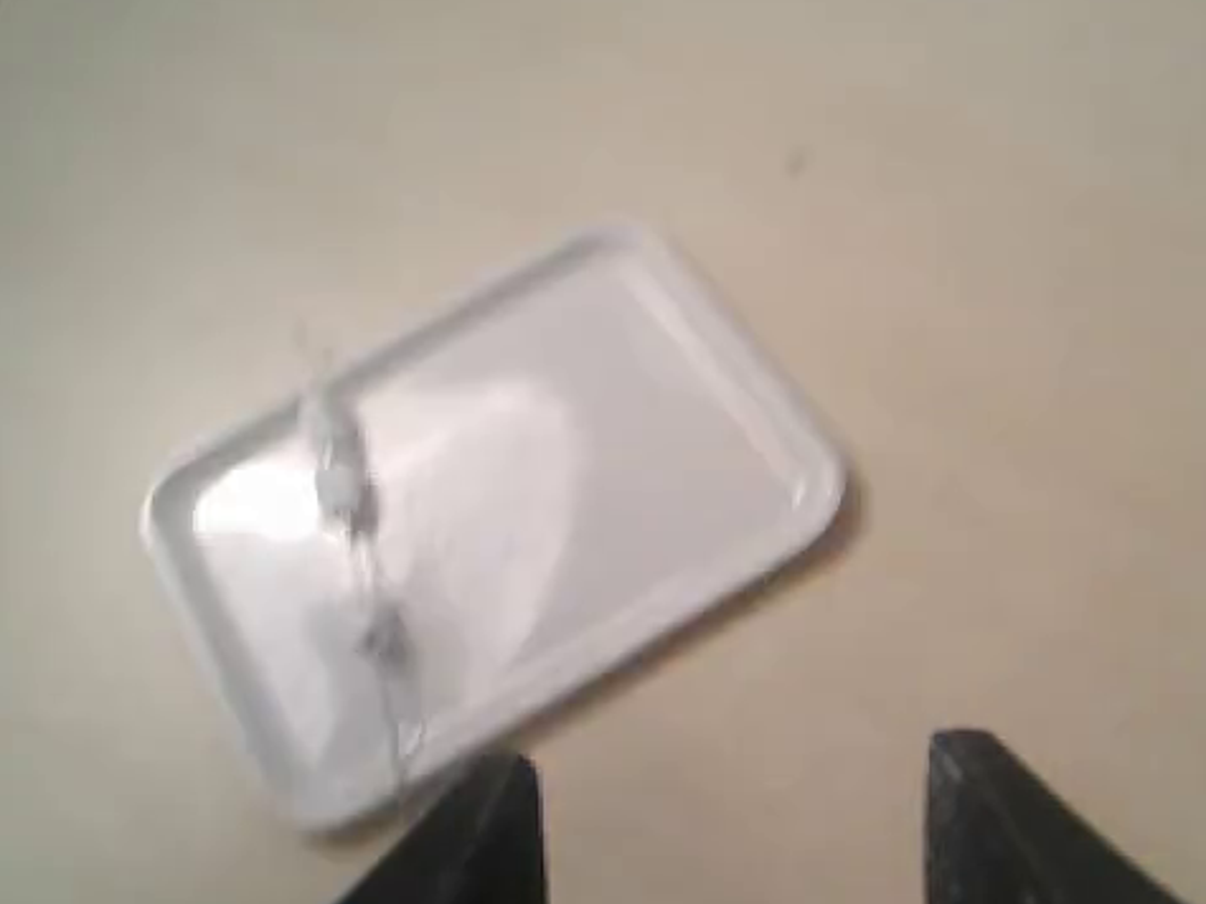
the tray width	25 cm.
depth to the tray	51 cm.
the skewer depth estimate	48 cm.
